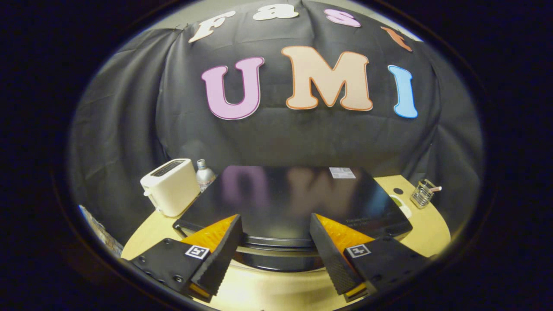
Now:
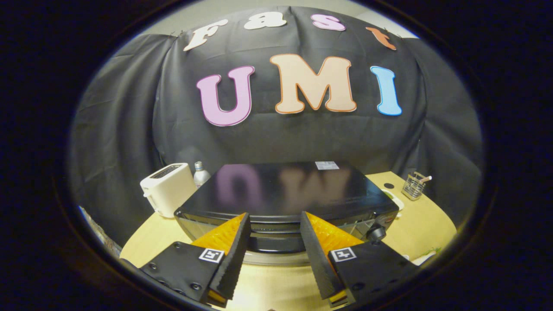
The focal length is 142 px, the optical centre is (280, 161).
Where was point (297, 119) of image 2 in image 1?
[309, 115]
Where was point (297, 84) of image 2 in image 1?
[311, 78]
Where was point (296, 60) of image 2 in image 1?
[310, 52]
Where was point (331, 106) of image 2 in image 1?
[346, 104]
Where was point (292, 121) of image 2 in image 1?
[304, 117]
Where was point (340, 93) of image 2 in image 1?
[357, 90]
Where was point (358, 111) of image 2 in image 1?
[374, 110]
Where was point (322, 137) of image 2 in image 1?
[335, 136]
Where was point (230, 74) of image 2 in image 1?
[237, 65]
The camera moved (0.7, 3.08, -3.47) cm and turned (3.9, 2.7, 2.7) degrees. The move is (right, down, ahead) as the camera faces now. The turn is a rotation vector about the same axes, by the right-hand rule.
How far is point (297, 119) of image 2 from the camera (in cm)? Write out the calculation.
Same point in image 1: (309, 115)
Lens distortion: too large to triangulate
Depth ≈ 56.0 cm
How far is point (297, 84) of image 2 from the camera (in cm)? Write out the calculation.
Same point in image 1: (311, 78)
Lens distortion: too large to triangulate
Depth ≈ 49.7 cm
